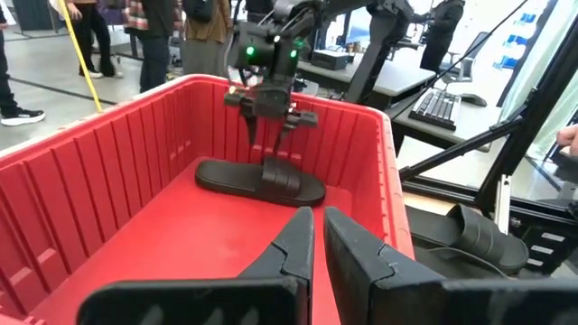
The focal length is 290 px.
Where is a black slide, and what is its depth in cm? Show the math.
Position in the image: (461, 235)
Edges: (460, 258), (472, 210)
Size in pixels = √((472 − 460)² + (258 − 210)²) = 49 px
Physical size ≈ 9.5 cm
Distance from the camera = focal length × physical size ÷ size in pixels = 290 × 9.5 ÷ 49 = 56.2 cm
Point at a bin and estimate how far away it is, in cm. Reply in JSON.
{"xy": [111, 219], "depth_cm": 44.5}
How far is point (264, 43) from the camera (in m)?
0.462
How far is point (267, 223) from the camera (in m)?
0.541
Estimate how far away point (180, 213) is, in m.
0.530
